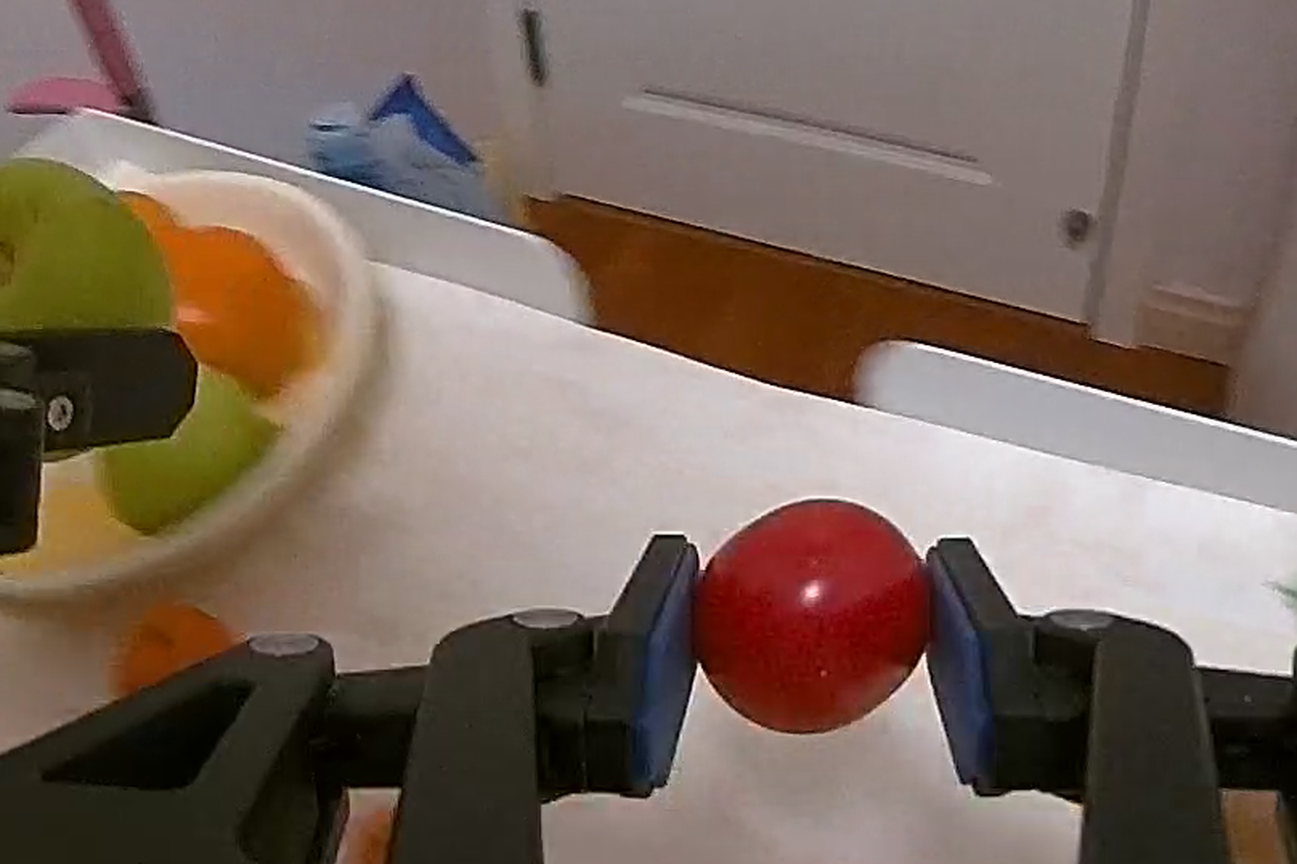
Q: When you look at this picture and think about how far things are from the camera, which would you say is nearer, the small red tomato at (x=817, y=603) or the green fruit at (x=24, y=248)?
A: The small red tomato.
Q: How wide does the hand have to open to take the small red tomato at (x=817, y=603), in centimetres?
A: 2.7cm.
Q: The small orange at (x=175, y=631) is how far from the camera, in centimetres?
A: 28.5cm.
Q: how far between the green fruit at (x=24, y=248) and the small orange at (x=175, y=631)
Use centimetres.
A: 16.3cm.
